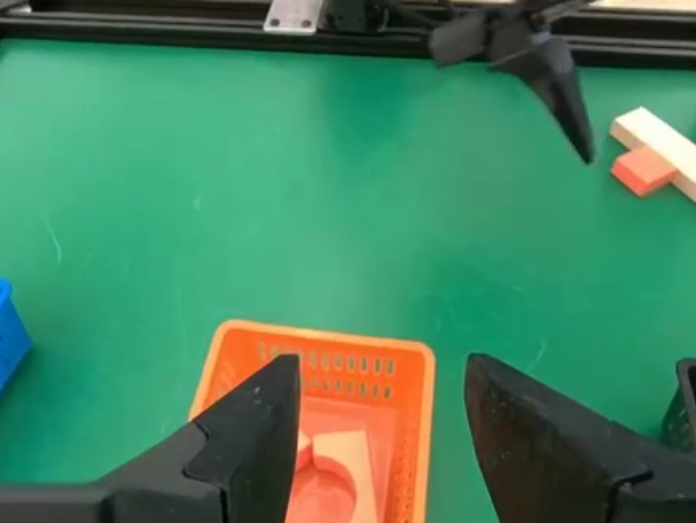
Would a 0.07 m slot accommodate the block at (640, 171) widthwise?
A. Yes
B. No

A

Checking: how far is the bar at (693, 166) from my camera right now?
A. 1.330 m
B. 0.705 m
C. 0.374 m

C

